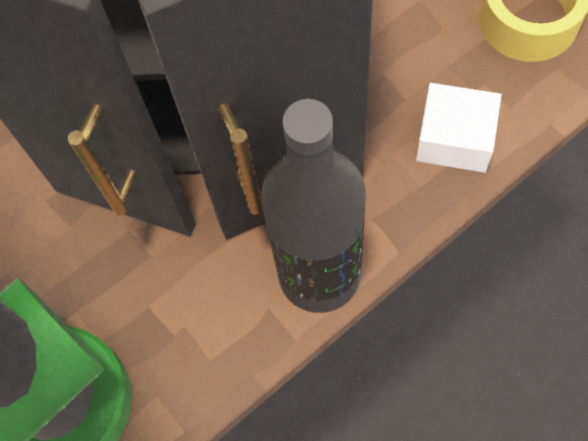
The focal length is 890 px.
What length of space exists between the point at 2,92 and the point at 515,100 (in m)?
0.483

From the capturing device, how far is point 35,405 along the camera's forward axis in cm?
62.8

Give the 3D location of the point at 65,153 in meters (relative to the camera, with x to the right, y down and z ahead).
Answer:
(-0.190, -0.055, 0.741)

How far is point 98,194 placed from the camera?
0.815 meters

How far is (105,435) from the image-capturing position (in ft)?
2.433

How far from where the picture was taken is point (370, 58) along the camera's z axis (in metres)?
0.898

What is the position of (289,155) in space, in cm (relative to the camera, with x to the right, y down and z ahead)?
(-0.3, -4.1, 56.6)

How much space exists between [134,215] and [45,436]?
21.7cm

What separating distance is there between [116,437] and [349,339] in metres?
1.002

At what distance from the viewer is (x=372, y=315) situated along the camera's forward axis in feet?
5.719

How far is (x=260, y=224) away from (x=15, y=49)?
0.318m

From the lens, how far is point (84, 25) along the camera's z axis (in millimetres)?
511

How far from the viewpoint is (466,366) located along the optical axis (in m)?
1.698

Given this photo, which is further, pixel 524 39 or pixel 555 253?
pixel 555 253

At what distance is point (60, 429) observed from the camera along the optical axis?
2.370ft

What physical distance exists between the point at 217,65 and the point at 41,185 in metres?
0.364

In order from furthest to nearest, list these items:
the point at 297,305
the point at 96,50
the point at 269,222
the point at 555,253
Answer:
the point at 555,253 > the point at 297,305 > the point at 269,222 > the point at 96,50

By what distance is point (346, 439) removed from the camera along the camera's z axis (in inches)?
65.37

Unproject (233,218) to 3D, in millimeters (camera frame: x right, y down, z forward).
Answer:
(-54, -2, 793)

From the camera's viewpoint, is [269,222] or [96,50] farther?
[269,222]

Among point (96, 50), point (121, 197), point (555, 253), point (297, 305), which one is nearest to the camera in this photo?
point (96, 50)

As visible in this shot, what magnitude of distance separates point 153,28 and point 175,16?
0.014m

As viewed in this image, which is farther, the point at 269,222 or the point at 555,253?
the point at 555,253
